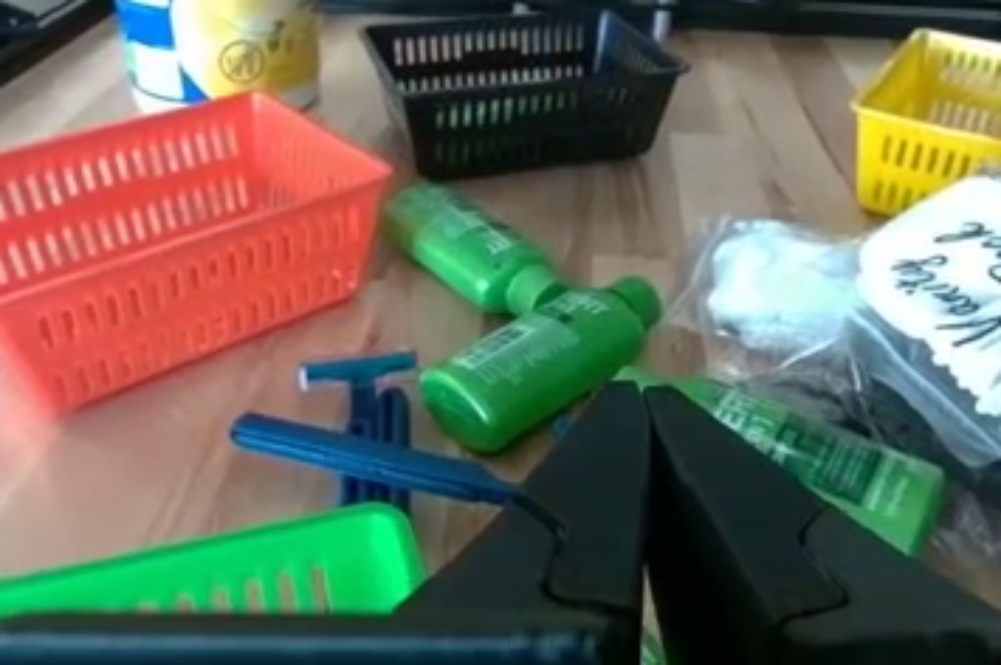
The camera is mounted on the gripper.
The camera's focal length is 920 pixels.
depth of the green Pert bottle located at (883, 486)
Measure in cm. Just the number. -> 26.1
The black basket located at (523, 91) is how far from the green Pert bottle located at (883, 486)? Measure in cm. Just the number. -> 27.2
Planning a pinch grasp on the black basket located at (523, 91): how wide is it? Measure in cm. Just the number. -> 14.6
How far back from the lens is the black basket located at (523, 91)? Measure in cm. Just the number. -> 45.6
